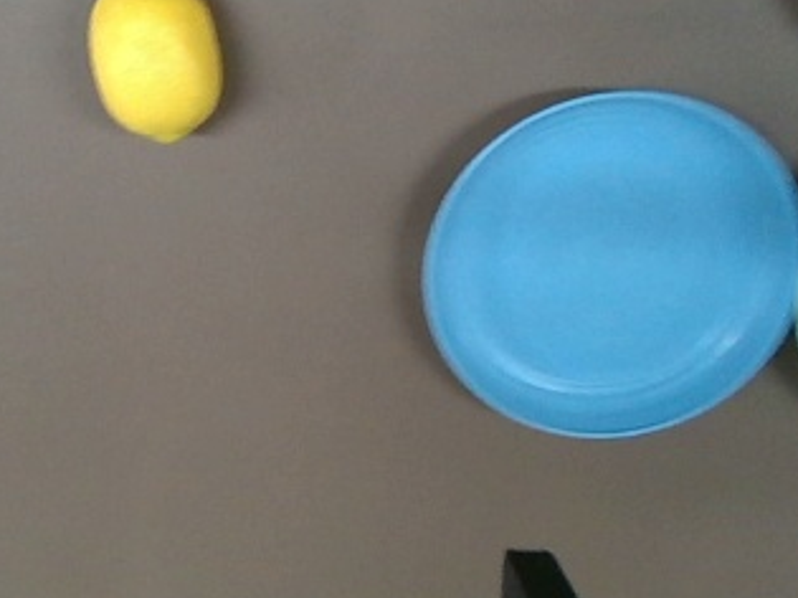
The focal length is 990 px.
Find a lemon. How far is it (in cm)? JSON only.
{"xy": [153, 36], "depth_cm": 46.5}
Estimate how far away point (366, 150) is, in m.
0.534
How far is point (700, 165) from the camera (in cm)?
51.3
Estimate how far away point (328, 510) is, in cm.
60.9
